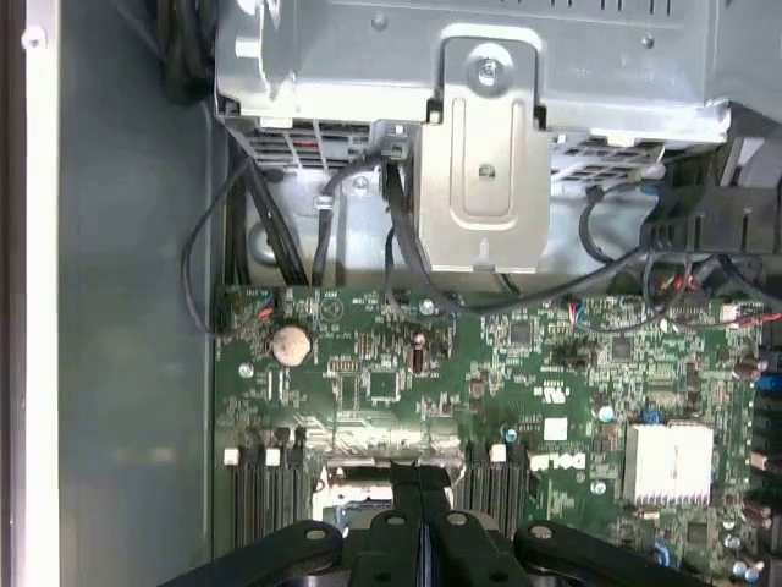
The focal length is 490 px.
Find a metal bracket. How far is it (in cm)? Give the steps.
Pixel: (484, 159)
Edges: (482, 38), (482, 268)
Apparent span = 268 − 38 = 230 px
Real span ≈ 8.4 cm
Distance from the camera = focal length × real span ÷ apparent span = 490 × 8.4 ÷ 230 = 17.9 cm
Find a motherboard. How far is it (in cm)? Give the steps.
Pixel: (615, 437)
Edges: (214, 414), (749, 442)
Apparent span = √((749 − 214)² + (442 − 414)²) = 536 px
Real span ≈ 30.4 cm
Distance from the camera = focal length × real span ÷ apparent span = 490 × 30.4 ÷ 536 = 27.8 cm
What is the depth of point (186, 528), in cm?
22.3
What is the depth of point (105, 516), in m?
0.143
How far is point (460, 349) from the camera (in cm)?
26.5
